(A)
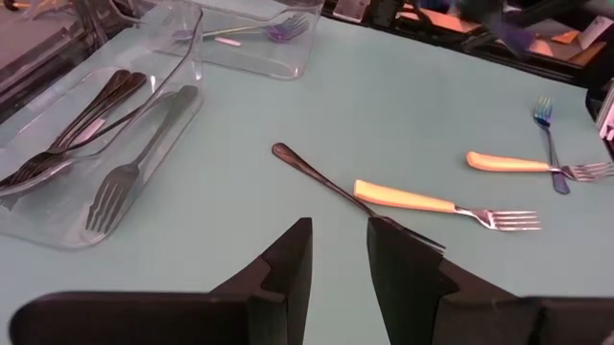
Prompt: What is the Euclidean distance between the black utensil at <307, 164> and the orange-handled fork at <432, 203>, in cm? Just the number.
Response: 14.0

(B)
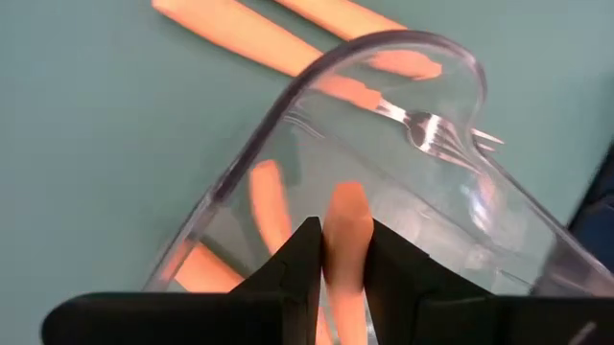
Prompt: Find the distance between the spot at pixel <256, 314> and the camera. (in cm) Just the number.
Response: 3.5

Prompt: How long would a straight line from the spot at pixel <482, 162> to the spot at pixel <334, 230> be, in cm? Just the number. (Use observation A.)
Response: 21.1

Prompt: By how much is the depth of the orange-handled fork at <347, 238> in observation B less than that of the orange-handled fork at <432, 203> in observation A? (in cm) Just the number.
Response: 24.6

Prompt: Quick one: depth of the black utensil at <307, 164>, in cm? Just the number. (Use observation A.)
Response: 34.5

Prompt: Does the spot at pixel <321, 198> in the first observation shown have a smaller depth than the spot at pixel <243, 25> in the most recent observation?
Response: No.

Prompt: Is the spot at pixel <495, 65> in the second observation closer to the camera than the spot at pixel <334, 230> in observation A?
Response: Yes.

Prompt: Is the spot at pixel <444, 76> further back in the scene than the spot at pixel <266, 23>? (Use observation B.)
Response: Yes.

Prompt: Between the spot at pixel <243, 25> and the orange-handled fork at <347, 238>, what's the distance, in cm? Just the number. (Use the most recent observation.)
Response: 9.6

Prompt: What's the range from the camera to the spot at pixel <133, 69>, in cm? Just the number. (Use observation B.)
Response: 12.6

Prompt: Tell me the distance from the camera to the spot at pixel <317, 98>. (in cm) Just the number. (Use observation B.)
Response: 15.1

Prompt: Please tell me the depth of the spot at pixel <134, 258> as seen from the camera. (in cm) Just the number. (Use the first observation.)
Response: 26.3

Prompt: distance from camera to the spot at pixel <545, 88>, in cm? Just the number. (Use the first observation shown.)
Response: 51.3

